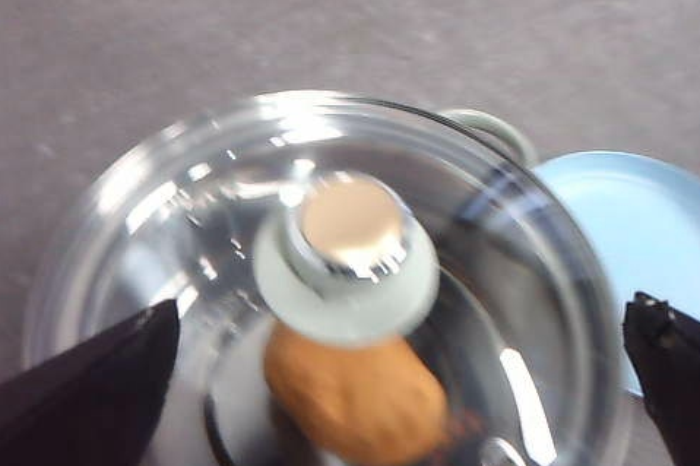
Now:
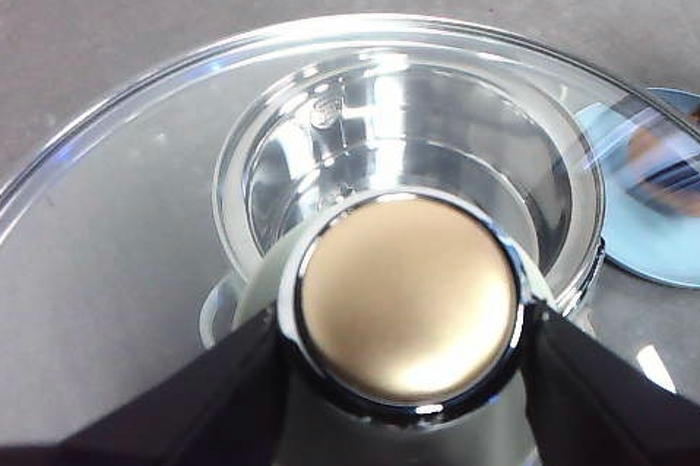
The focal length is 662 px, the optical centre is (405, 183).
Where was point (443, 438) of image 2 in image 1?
moved
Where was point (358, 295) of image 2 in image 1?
moved
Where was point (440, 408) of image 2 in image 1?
moved
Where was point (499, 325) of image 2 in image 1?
moved
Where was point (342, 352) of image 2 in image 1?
moved
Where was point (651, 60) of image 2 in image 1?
[586, 117]
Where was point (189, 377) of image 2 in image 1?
on the gripper
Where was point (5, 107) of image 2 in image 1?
out of view
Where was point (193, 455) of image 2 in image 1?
on the gripper
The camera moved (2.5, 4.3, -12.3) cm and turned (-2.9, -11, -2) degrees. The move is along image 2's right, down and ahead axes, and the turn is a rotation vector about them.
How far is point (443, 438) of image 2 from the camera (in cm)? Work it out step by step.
Match in image 1: it moved, so can't triangulate
Estimated depth ≈ 10.9 cm
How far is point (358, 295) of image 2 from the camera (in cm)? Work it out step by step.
Match in image 1: it moved, so can't triangulate
Estimated depth ≈ 10.7 cm
